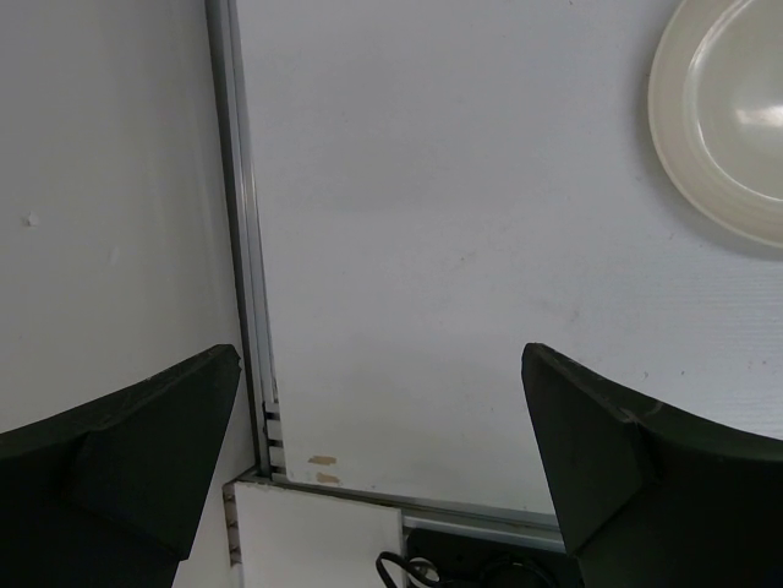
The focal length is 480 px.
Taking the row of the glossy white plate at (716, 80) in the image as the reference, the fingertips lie below it.
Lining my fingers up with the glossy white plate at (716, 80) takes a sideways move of 21 centimetres right.
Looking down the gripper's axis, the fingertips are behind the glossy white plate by 22 centimetres.
